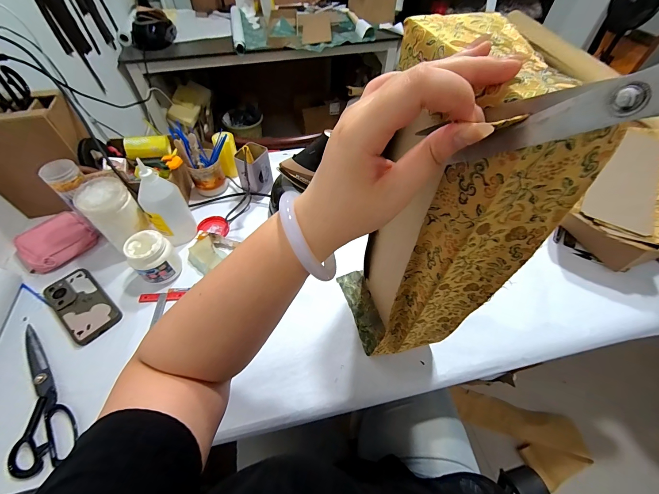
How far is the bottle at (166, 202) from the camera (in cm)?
59.1
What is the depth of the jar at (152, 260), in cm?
56.6
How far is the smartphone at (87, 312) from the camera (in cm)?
55.1
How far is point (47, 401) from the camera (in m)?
0.45
